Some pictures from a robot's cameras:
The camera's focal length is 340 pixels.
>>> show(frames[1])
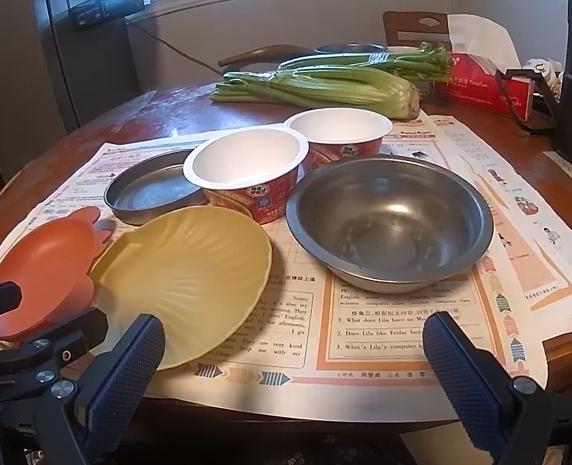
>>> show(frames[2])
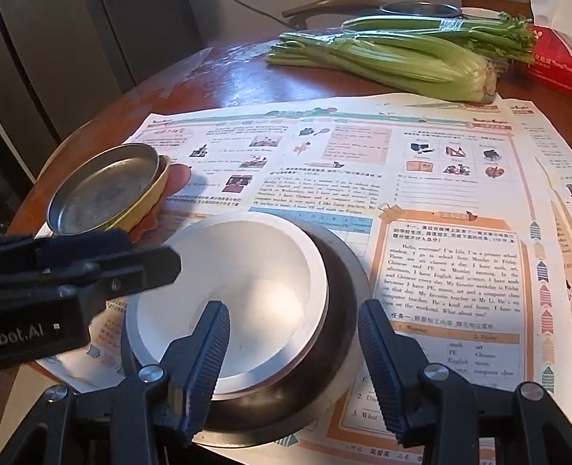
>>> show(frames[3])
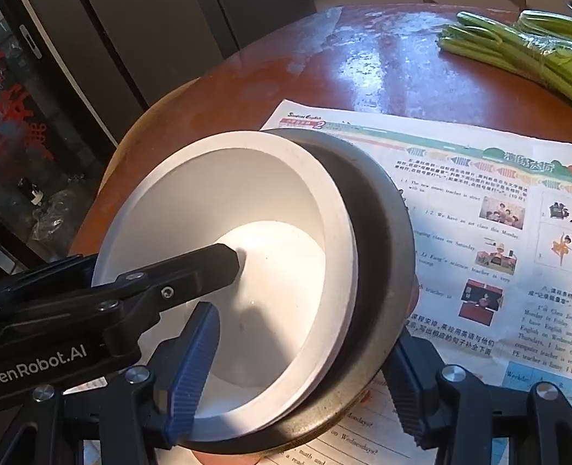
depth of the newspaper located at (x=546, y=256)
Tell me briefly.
I'd estimate 17.4 cm.
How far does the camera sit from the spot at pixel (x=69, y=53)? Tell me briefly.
106.7 cm from the camera.
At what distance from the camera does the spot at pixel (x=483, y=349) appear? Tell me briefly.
Roughly 15.8 cm.
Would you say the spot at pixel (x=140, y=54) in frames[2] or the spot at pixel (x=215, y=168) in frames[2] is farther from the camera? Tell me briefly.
The farther one is the spot at pixel (x=140, y=54) in frames[2].
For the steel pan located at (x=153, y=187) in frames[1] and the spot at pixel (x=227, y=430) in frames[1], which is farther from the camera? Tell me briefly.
The steel pan located at (x=153, y=187) in frames[1], I'd say.
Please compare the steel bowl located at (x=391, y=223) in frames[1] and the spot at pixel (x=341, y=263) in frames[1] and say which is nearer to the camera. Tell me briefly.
Pretty sure it's the spot at pixel (x=341, y=263) in frames[1].
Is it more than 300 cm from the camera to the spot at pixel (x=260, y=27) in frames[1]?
no
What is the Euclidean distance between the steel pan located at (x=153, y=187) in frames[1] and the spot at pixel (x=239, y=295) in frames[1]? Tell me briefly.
Estimated: 21.4 cm.
